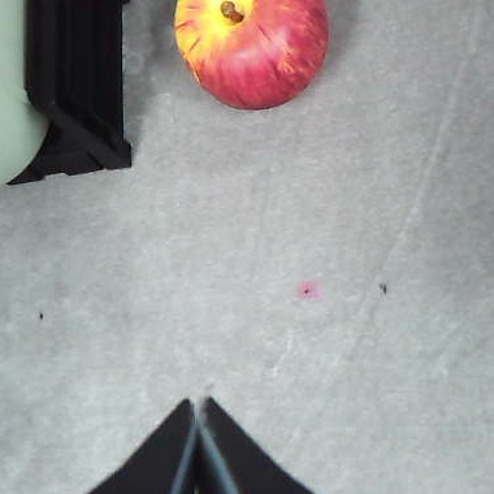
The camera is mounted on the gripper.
Q: I'm trying to aim at the apple located at (255, 44) — tell me the sideways and up/down shift. Measure in meters. Answer in JSON. Positive means right and up.
A: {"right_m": 0.025, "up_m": 0.084}
Q: How far past the fingertips, in the pointing direction, is the apple located at (255, 44)? Measure in meters. Answer in JSON.
A: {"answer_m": 0.172}
